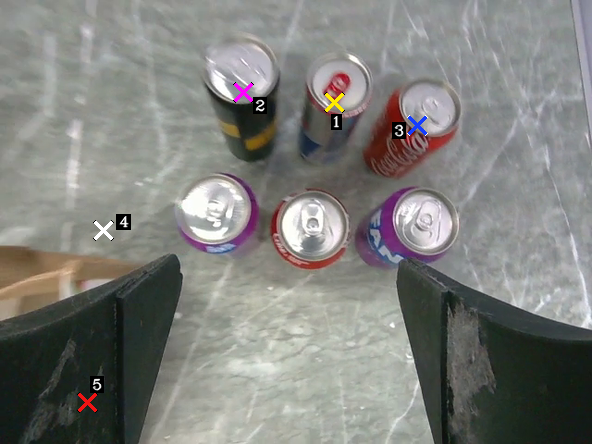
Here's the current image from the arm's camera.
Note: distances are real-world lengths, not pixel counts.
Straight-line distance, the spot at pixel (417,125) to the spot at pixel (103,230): 32.5 cm.
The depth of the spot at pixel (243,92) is 26.1 cm.
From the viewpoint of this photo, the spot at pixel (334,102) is 27.8 cm away.
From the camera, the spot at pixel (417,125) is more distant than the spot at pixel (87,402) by 21.8 cm.
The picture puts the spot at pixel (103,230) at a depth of 37.6 cm.
